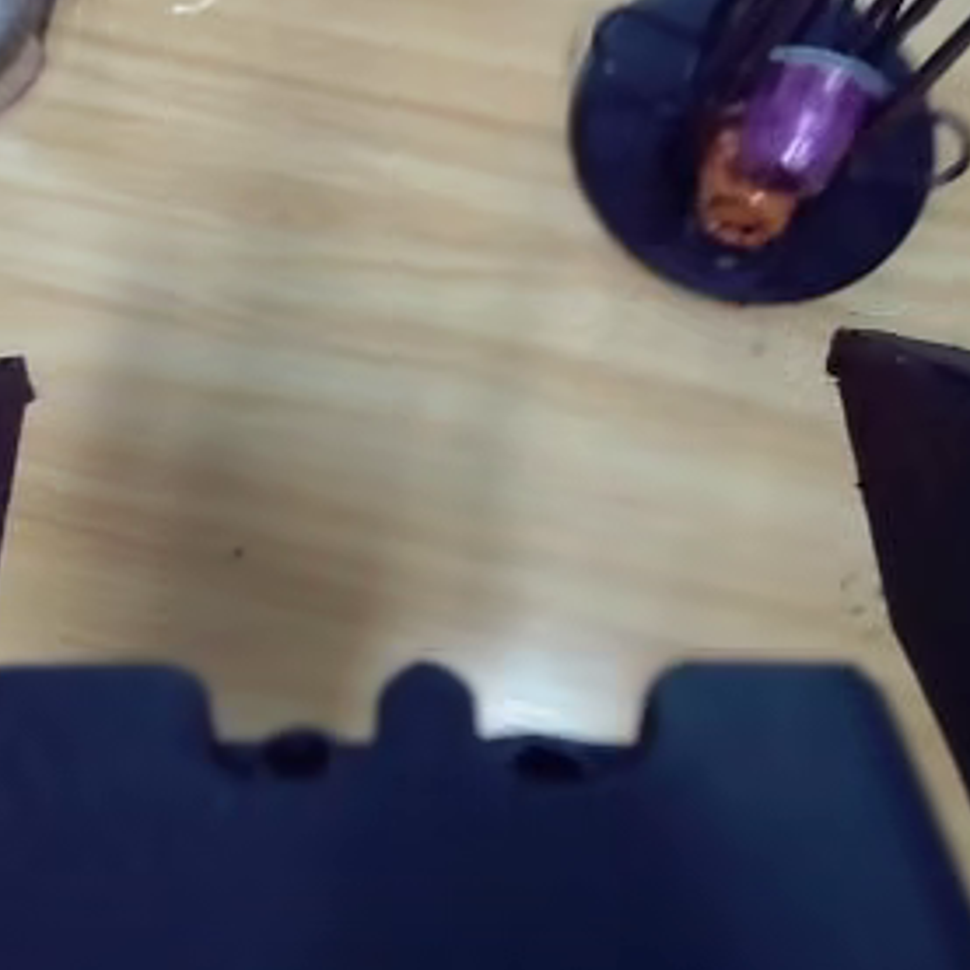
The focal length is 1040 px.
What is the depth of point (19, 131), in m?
0.31
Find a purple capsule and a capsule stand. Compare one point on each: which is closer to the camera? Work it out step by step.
Purple capsule: pixel (800, 124), depth ≈ 24.8 cm
Capsule stand: pixel (646, 110), depth ≈ 31.4 cm
Depths: 24.8 < 31.4
Closer: purple capsule
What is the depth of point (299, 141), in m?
0.32
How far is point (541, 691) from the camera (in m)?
0.29
